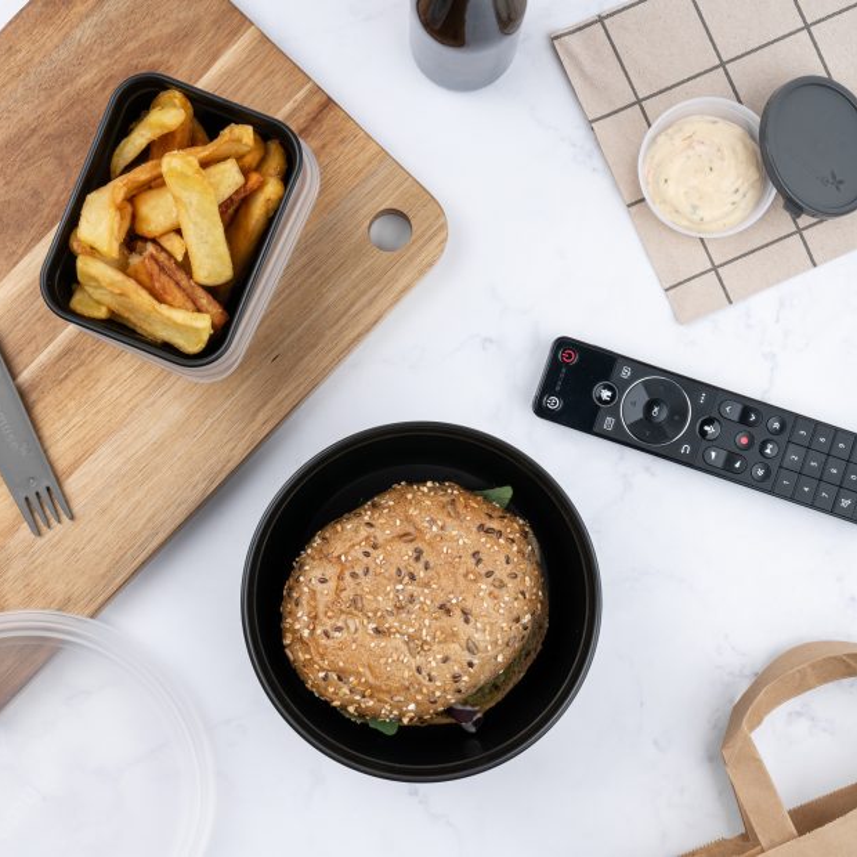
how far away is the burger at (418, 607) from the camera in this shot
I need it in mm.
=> 551 millimeters
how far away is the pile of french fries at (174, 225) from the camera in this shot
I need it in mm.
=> 527 millimeters
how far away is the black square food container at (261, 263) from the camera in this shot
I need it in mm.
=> 537 millimeters
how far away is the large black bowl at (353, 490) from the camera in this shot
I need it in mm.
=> 612 millimeters
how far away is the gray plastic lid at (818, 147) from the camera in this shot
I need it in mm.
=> 604 millimeters
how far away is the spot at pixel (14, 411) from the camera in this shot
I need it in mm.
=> 584 millimeters
